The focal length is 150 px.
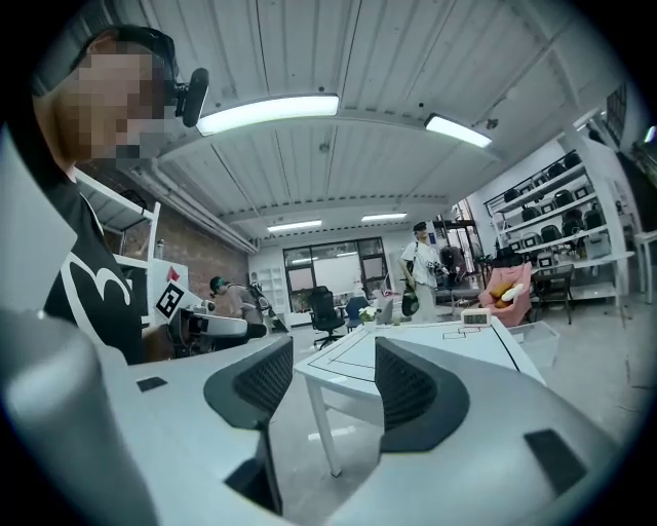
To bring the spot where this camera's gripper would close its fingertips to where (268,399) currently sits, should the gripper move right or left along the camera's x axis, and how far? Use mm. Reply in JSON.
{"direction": "left", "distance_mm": 26}

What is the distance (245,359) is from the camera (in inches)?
2.37

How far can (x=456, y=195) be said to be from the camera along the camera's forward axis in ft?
11.010

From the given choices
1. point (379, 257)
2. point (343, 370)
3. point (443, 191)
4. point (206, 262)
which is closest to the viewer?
point (343, 370)

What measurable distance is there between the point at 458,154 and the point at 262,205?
12.783 ft

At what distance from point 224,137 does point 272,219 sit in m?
2.453

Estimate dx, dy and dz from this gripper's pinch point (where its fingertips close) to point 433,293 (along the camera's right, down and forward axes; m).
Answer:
(1.207, 0.301, 1.463)

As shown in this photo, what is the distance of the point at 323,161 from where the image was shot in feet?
7.059

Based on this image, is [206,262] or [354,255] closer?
[206,262]

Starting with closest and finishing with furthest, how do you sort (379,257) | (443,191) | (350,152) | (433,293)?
(433,293)
(350,152)
(443,191)
(379,257)

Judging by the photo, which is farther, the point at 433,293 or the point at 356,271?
the point at 356,271

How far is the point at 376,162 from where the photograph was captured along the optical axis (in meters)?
2.266

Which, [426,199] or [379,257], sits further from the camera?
[379,257]

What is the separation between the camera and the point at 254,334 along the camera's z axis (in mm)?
241

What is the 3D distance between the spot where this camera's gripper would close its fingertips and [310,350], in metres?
2.950

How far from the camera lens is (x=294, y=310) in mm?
4409

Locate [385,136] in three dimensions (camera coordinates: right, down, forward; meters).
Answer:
(0.779, -1.751, 1.729)

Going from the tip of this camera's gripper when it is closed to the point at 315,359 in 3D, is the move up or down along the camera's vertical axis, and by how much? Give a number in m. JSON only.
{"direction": "down", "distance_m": 0.383}

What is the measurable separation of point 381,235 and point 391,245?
17.36 inches

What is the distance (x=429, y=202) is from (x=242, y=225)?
4.834 m

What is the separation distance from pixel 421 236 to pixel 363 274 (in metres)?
2.876

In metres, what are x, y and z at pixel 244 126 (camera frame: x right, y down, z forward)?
(-0.814, -1.309, 1.100)

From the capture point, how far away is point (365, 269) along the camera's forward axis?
15.018 ft

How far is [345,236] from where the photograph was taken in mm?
4653

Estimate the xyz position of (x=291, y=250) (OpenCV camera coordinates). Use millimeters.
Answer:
(-1132, -367, 4516)

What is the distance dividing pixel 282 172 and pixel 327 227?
2.439 meters

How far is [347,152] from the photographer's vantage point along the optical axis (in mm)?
2008
